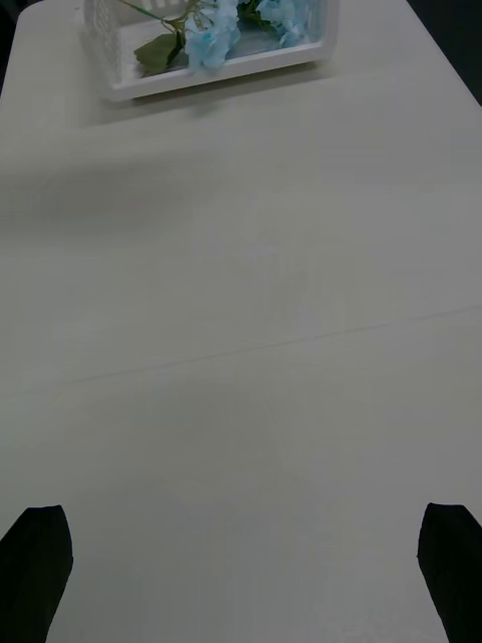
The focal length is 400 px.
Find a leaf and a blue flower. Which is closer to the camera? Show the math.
Leaf: at (158, 54), depth ≈ 62.8 cm
Blue flower: at (208, 36), depth ≈ 56.7 cm
Comparison: 56.7 < 62.8
Closer: blue flower
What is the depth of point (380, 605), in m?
0.299
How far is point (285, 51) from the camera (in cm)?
58.5
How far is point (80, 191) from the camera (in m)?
0.554
